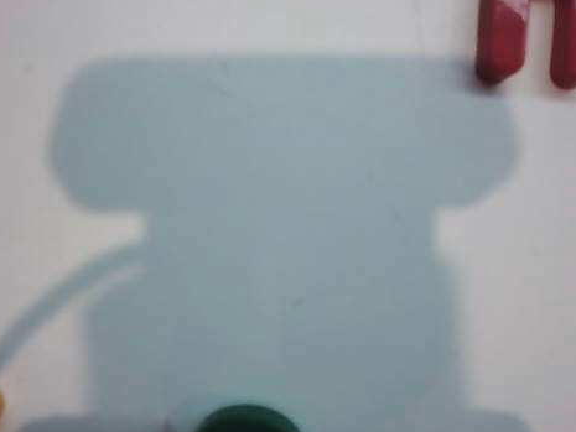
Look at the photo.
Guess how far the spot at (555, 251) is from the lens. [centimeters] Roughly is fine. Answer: Approx. 10 centimeters
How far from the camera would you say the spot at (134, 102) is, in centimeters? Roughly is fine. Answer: Approx. 10 centimeters
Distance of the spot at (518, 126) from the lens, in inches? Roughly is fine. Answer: Approx. 4 inches
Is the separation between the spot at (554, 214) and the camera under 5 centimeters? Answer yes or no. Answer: No
